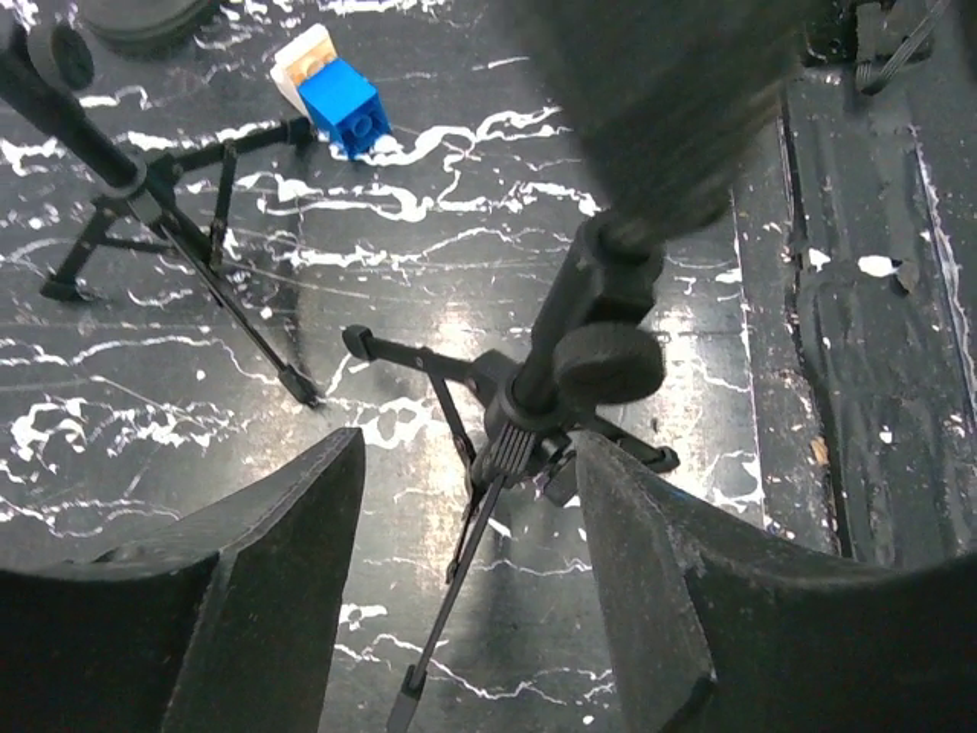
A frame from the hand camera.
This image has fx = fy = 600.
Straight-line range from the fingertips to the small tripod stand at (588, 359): 0.04 metres.
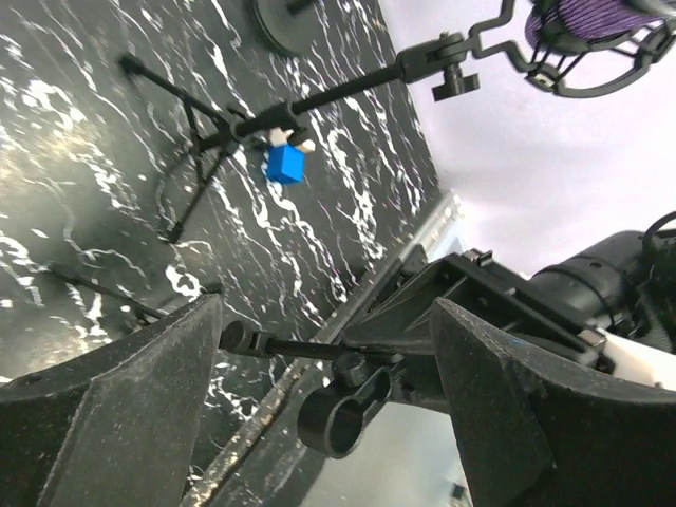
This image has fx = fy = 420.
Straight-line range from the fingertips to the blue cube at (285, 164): 0.37 metres.
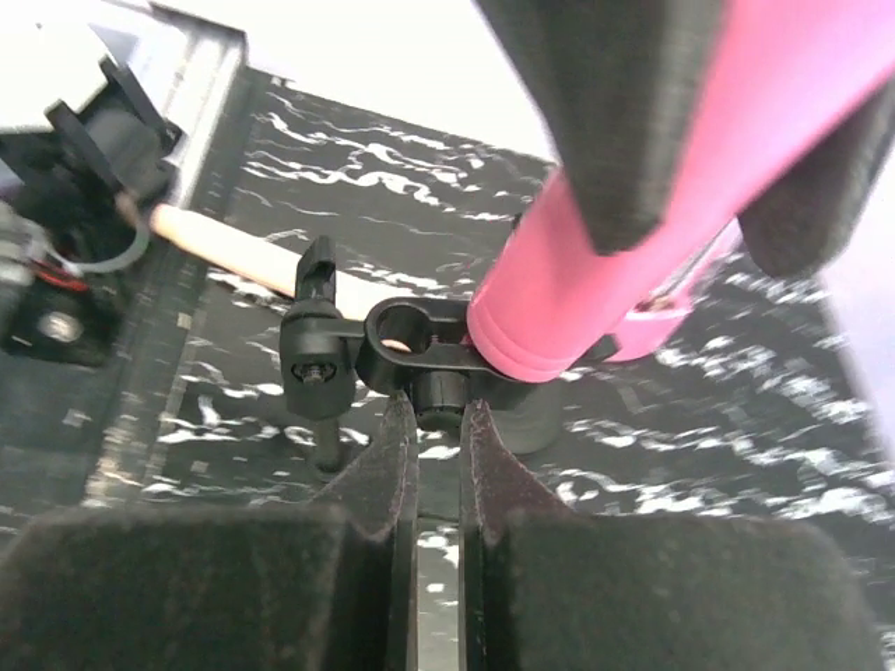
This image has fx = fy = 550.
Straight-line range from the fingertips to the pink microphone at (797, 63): 0.11 metres.
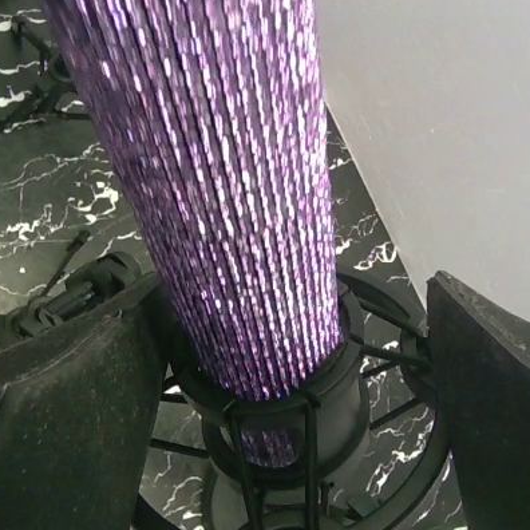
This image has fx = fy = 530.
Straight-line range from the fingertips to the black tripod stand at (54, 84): 0.43 metres.
